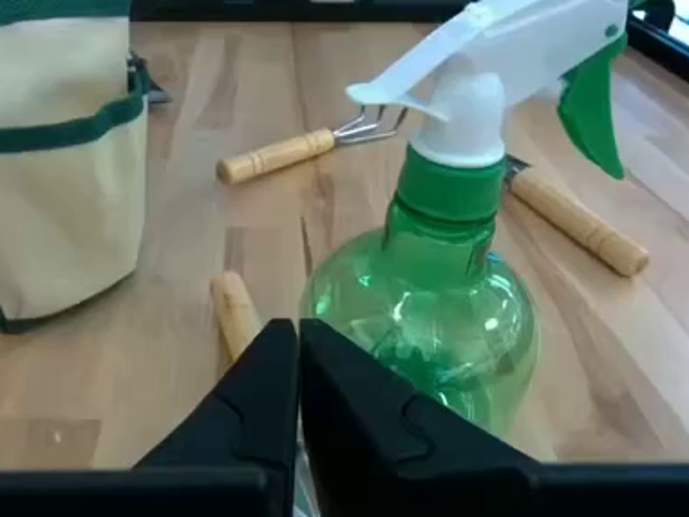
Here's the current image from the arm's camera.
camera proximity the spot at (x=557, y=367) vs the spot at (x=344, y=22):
spot at (x=557, y=367)
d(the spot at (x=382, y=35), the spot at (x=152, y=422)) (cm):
53.1
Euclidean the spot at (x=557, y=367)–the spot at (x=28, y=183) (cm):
23.3
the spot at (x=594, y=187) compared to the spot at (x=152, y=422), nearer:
spot at (x=152, y=422)
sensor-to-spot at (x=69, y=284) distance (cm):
24.3
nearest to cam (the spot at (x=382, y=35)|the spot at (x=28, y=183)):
spot at (x=28, y=183)
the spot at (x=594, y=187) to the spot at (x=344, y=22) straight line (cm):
38.1
